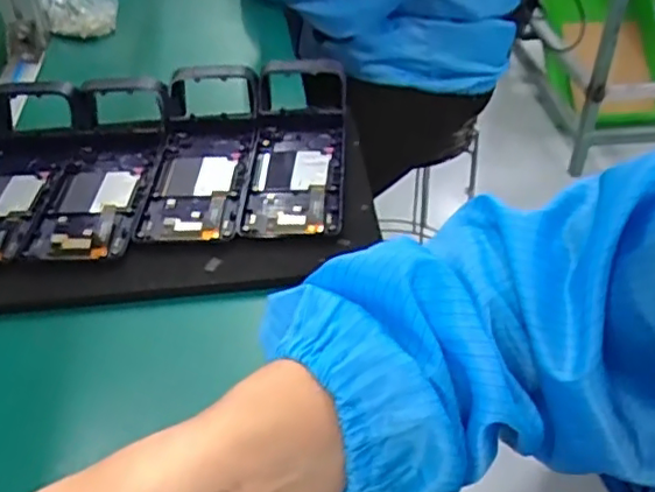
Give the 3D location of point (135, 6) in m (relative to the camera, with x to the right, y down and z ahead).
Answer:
(-0.245, -0.306, 0.893)

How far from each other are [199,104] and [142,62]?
0.965 ft

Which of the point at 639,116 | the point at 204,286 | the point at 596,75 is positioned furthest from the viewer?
the point at 639,116

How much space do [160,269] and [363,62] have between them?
625 mm

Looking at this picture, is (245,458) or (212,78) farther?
(212,78)

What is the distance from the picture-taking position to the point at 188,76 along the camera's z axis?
65.3 centimetres

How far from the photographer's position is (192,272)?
51.1 centimetres

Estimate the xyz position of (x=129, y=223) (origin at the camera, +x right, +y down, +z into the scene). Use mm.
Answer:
(-155, -18, 548)

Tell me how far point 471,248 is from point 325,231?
0.752 feet

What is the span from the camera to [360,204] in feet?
1.862

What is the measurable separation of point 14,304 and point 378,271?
0.324m

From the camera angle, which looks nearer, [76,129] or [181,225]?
[181,225]

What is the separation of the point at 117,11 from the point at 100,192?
1.309 ft

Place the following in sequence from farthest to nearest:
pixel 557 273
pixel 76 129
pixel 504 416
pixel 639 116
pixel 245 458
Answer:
pixel 639 116 > pixel 76 129 > pixel 557 273 > pixel 504 416 > pixel 245 458

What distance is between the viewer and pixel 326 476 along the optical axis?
0.263 m

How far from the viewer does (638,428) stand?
33.2 cm

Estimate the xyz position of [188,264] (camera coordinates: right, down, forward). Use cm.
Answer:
(-10.3, 1.3, 51.6)

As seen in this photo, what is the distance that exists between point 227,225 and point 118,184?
0.120 meters

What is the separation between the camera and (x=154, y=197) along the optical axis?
57.2cm

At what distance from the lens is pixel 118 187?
0.593 metres

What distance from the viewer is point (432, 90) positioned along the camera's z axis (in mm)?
1098

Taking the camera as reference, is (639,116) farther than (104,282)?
Yes

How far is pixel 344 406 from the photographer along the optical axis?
0.259 meters
